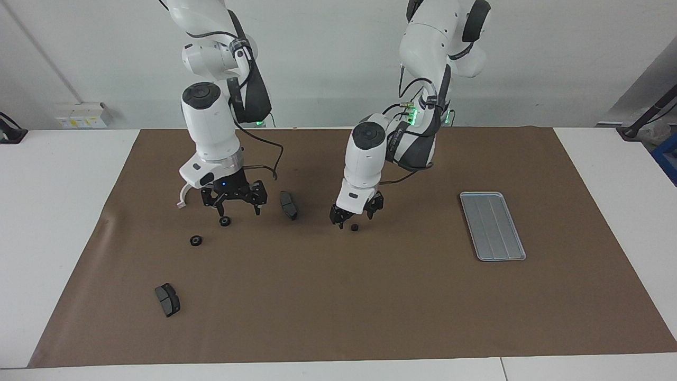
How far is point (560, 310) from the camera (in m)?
0.861
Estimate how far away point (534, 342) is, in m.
0.813
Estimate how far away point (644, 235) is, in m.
1.004
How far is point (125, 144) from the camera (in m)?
1.174
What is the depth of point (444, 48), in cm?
73.5
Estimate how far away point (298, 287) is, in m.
0.880
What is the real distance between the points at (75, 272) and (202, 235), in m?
0.338
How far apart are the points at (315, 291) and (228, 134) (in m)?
0.476
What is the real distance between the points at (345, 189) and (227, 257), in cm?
42.1
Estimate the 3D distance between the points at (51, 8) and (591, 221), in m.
2.279
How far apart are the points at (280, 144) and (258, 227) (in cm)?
35.0
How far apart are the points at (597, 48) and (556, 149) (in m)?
0.985
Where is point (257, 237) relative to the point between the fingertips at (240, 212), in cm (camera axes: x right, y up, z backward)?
1.2, -8.1, -12.8
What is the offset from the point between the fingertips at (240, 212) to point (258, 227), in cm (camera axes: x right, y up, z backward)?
1.0, -5.5, -15.0
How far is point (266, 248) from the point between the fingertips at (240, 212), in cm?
16.0
